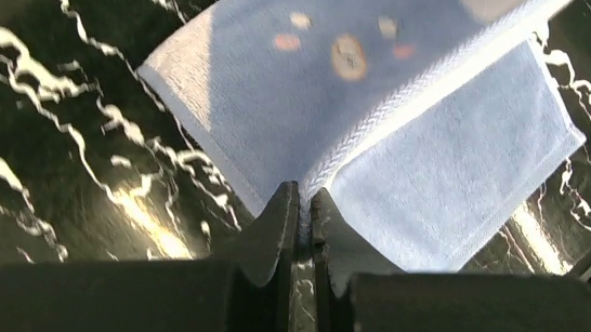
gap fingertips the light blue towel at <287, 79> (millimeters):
126
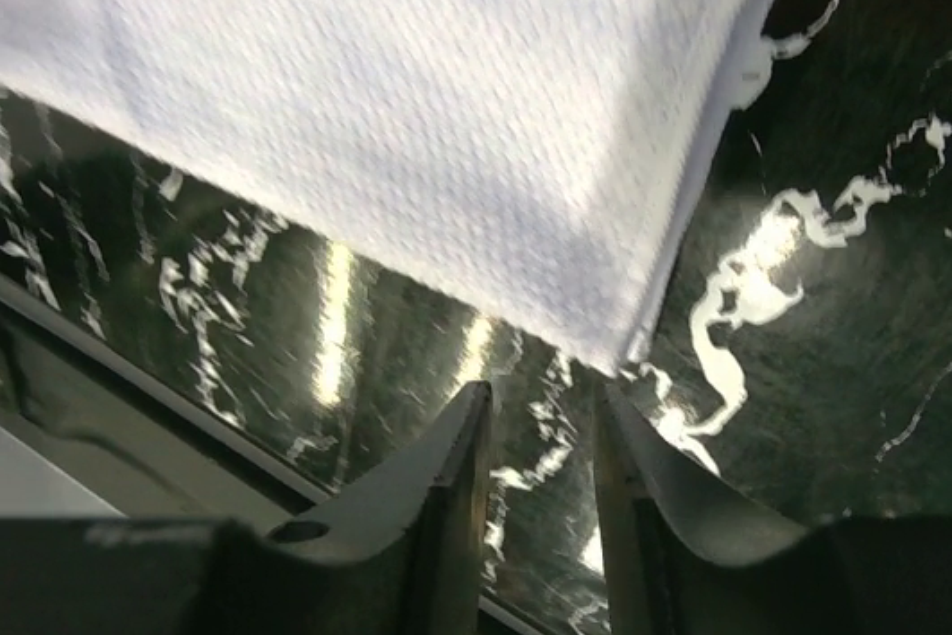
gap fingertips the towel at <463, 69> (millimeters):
88
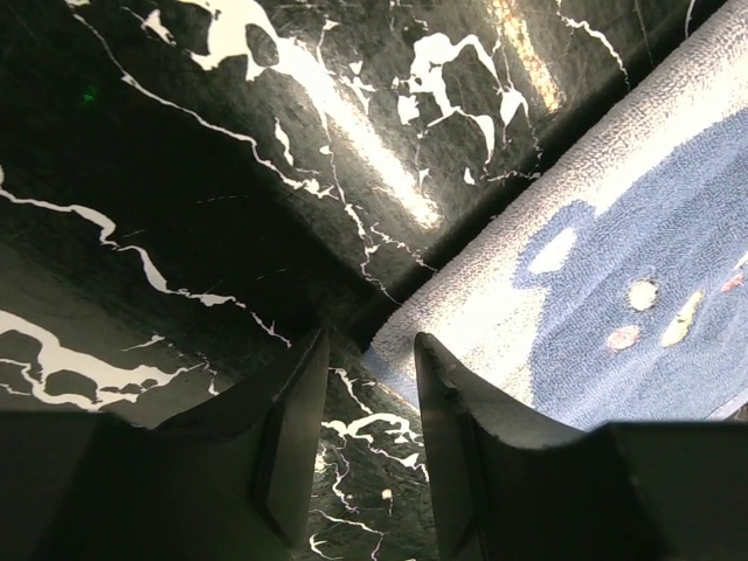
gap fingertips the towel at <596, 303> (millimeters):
95
